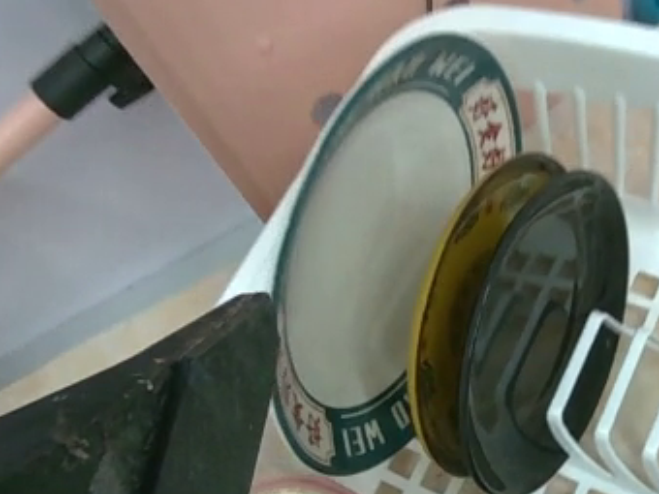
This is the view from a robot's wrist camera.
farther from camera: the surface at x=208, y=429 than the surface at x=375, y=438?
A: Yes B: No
B
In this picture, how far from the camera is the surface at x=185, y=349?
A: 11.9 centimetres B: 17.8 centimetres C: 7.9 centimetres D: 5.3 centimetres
A
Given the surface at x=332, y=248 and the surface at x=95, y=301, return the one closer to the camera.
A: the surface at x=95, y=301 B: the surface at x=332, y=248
B
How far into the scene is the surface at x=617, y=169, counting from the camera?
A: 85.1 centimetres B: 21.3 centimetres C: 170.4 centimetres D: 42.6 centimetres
D
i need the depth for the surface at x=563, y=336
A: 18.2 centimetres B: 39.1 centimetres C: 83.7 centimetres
B
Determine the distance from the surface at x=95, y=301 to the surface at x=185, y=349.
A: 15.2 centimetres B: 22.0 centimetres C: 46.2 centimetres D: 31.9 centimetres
C
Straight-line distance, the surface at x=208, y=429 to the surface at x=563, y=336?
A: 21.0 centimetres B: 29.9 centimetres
B
